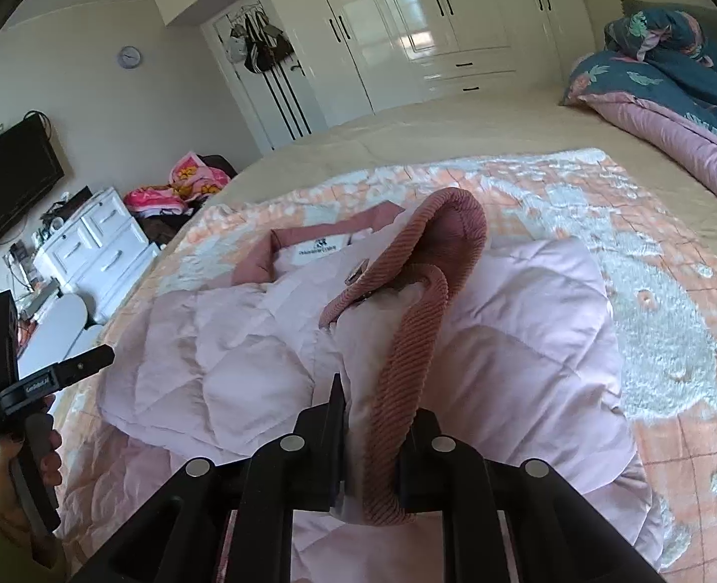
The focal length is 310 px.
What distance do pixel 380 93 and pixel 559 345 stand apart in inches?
97.44

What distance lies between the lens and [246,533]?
0.043 m

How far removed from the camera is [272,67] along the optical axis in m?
2.350

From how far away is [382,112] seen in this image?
4.304ft

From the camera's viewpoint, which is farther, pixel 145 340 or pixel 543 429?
pixel 145 340

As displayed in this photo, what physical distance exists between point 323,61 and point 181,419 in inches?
101.91

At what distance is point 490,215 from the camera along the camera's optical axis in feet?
1.184

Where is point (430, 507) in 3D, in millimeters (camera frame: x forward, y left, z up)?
(60, -17, -52)

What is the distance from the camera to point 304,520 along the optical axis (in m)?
0.147

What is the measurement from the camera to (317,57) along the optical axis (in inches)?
74.75

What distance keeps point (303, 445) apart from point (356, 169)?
2.269 ft

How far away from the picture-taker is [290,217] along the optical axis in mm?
553

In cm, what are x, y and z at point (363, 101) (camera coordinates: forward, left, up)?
(212.4, -2.9, 151.0)

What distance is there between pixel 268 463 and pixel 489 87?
2.592m

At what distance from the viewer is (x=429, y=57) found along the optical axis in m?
1.771

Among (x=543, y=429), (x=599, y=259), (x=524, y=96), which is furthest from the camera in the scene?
(x=524, y=96)

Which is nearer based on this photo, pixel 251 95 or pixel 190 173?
pixel 190 173
